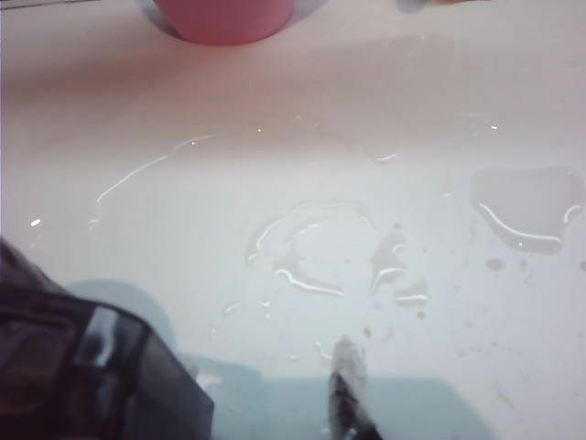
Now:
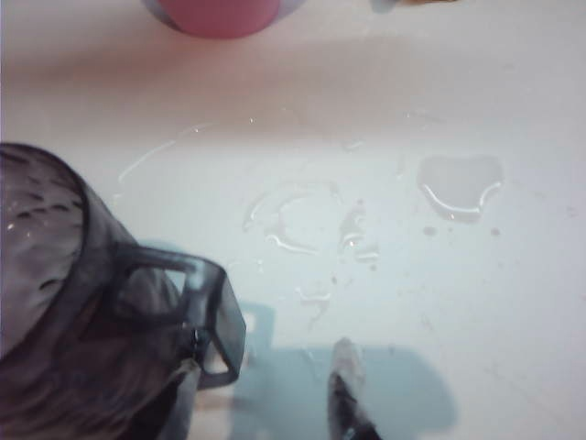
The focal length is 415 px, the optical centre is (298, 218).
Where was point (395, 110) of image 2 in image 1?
[434, 116]
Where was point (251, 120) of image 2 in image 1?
[258, 131]
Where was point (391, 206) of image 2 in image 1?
[439, 232]
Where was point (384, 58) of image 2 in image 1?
[416, 59]
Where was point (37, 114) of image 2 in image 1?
[15, 129]
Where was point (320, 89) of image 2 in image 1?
[341, 95]
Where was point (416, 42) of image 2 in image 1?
[453, 42]
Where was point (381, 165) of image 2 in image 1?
[422, 180]
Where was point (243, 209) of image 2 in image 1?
[246, 236]
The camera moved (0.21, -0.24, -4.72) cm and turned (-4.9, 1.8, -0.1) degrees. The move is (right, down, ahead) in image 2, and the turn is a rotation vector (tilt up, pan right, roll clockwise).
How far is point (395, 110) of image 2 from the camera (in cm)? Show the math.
Match in image 1: (434, 116)
Lens distortion: small
Without the rotation = (434, 116) rotated by (4.9, -1.8, 0.1) degrees = (423, 79)
Parallax in y = 79 - 110 = -31 px
Pixels from centre = 79 - 218 = -139 px
Depth = (focal length * move down - pixels from centre * move ahead) / parallax = (415 * (-0.24) - (-139) * (-4.72)) / (-31) = (-99.6 - 656.08) / (-31) = -755.68 / (-31) = 24.4 cm
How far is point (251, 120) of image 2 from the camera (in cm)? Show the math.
Match in image 1: (258, 131)
Lens distortion: small
Without the rotation = (258, 131) rotated by (4.9, -1.8, 0.1) degrees = (244, 93)
Parallax in y = 93 - 120 = -27 px
Pixels from centre = 93 - 218 = -125 px
Depth = (focal length * move down - pixels from centre * move ahead) / parallax = (415 * (-0.24) - (-125) * (-4.72)) / (-27) = (-99.6 - 590) / (-27) = -689.6 / (-27) = 25.5 cm
